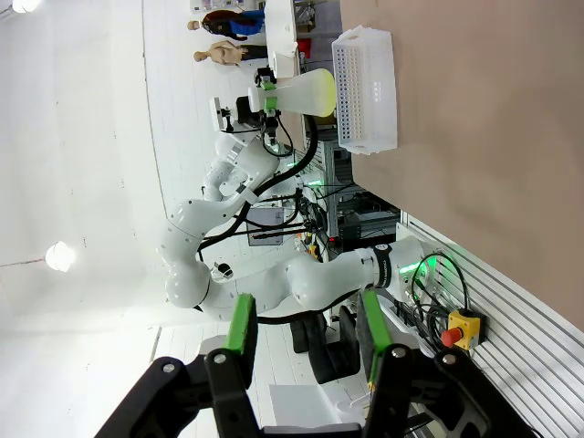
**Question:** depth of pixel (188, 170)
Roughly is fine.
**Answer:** about 418 cm

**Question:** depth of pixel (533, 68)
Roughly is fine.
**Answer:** about 30 cm

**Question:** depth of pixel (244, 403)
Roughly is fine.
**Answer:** about 8 cm

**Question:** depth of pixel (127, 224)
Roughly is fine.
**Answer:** about 416 cm

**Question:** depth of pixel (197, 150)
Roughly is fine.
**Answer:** about 413 cm

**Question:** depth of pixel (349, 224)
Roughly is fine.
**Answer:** about 208 cm

